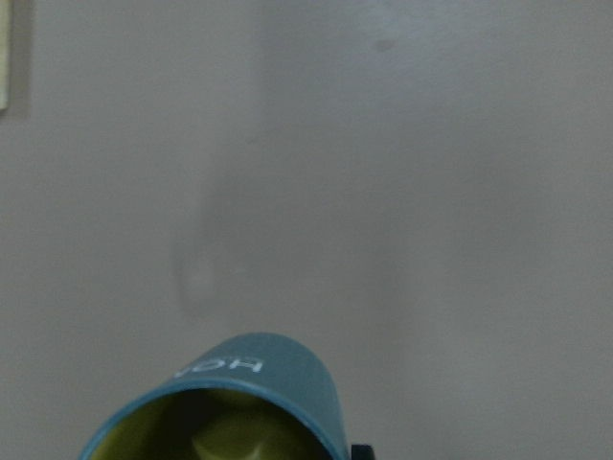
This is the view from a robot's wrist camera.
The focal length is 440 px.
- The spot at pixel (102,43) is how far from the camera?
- 0.335 metres
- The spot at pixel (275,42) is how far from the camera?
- 0.316 metres
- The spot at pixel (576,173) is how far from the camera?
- 0.285 metres
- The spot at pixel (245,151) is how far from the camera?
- 0.319 metres
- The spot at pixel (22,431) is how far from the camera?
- 0.345 metres
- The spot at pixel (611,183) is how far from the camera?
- 0.282 metres
